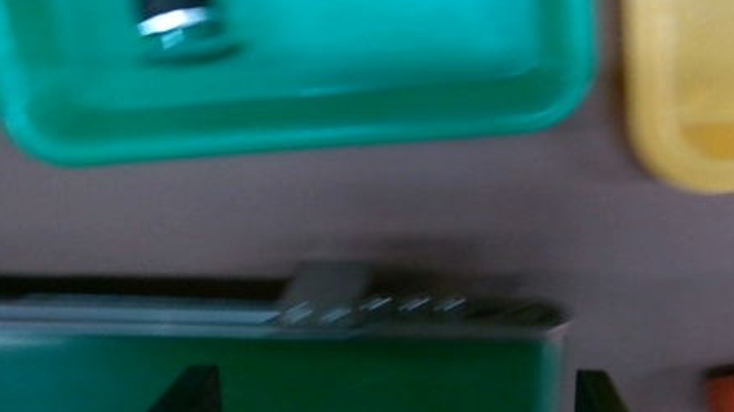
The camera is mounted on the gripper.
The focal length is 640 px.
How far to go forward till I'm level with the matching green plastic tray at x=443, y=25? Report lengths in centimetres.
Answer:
About 13.1 cm.
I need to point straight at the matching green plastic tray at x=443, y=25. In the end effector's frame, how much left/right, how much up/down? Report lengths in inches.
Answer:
Right: 0.4 in, then up: 4.1 in.
